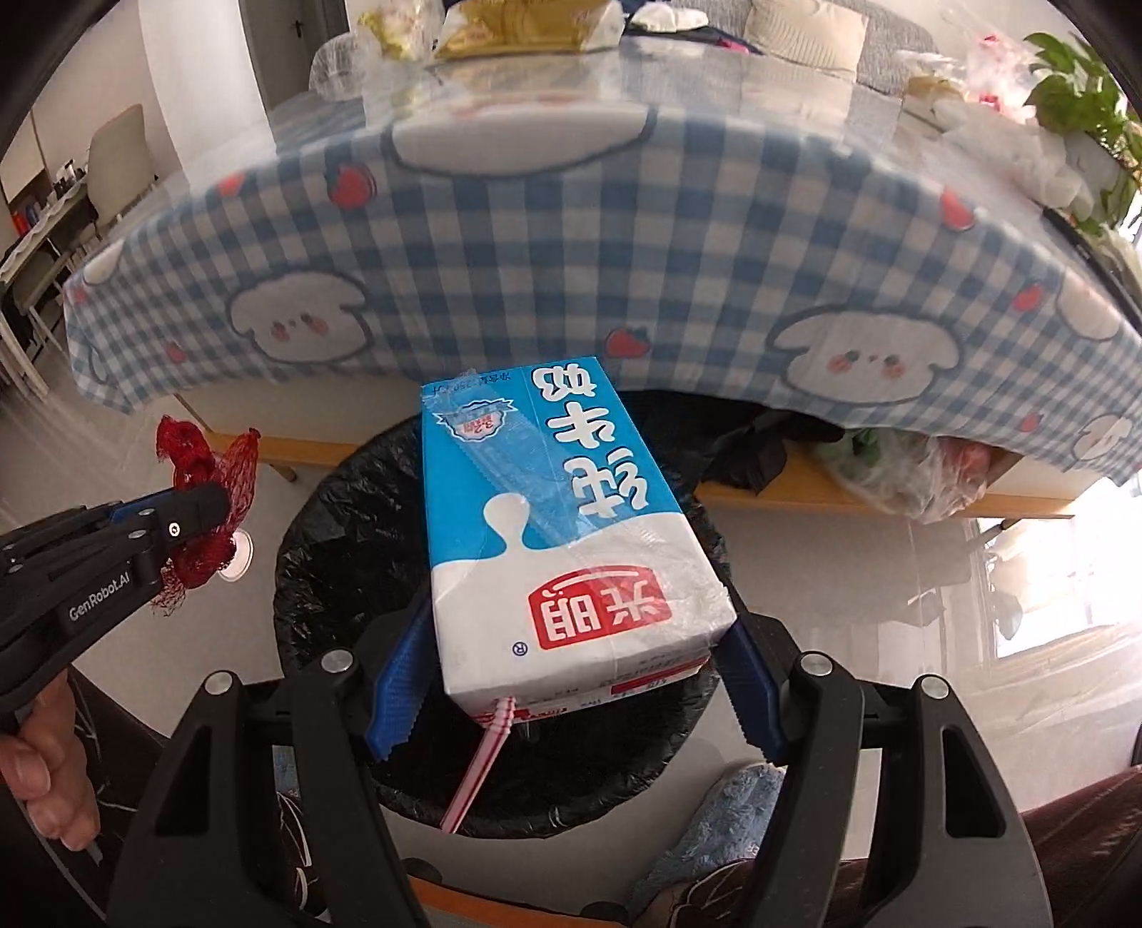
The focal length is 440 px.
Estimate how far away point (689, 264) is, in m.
0.174
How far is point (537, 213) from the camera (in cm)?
15.8
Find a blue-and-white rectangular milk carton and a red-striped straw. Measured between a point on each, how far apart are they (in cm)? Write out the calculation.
Blue-and-white rectangular milk carton: pixel (577, 591), depth ≈ 9.3 cm
Red-striped straw: pixel (497, 729), depth ≈ 7.7 cm
Difference across the image ≈ 3.1 cm
Depth difference = 9.3 − 7.7 = 1.6 cm
Total distance = √(difference across the image² + depth difference²) = √(3.1² + 1.6²) = 3.5 cm
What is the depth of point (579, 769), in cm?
21.8
